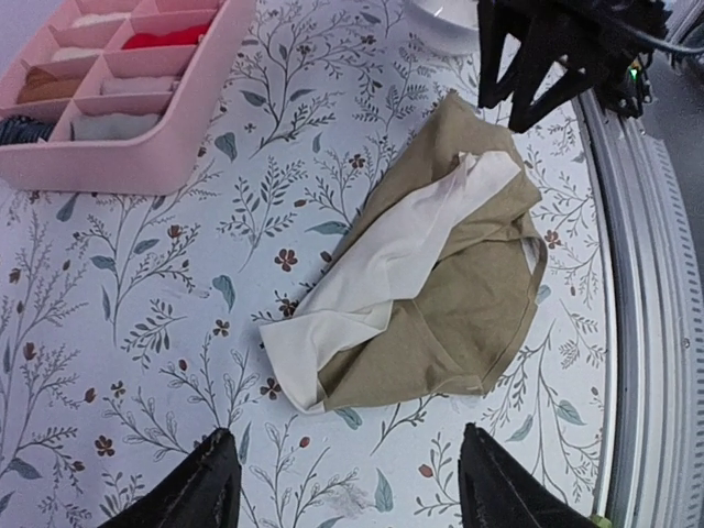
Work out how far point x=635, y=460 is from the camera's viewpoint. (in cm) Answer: 22.7
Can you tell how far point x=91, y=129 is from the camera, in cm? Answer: 23.5
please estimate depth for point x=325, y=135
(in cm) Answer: 31.6
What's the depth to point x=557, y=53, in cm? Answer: 17.0
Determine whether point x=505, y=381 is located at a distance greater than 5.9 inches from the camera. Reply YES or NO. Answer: YES
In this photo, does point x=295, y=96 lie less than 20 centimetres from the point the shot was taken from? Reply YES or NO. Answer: NO
